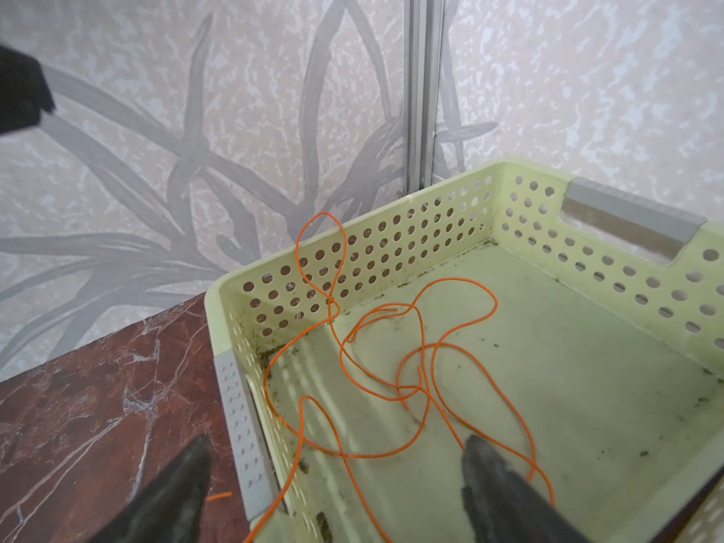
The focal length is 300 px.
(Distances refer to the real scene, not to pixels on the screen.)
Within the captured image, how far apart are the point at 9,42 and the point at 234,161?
185 millimetres

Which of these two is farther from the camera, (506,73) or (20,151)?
(506,73)

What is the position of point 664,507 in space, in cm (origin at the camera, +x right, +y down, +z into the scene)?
(9.6, 7.1, 10.7)

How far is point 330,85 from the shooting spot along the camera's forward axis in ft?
1.177

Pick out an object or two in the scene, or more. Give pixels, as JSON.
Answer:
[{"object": "orange cable", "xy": [417, 376]}]

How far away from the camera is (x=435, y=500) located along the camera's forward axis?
17.6 cm

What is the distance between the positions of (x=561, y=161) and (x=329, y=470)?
330 mm

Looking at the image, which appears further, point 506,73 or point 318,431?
point 506,73

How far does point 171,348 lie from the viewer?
0.895 ft

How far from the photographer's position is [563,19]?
0.274m

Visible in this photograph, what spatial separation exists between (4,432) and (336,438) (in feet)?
0.912

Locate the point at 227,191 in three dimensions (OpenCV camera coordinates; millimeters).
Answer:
(-163, -89, 353)

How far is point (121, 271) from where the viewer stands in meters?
0.331

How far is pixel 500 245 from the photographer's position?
33.9cm

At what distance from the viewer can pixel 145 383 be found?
0.815 feet

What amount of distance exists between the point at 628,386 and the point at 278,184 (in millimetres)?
369

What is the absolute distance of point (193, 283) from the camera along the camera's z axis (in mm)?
384

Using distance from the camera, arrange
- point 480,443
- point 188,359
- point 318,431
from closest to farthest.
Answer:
point 480,443
point 318,431
point 188,359
